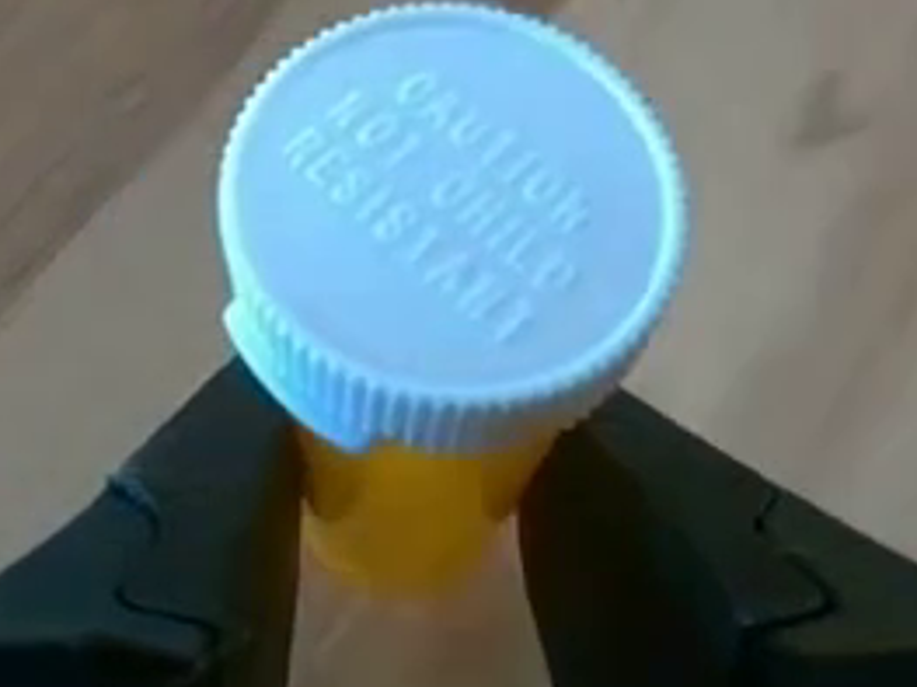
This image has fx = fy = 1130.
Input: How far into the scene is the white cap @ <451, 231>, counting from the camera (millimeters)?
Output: ~63 mm
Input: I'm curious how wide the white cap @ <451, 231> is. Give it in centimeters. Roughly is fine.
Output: ~3 cm
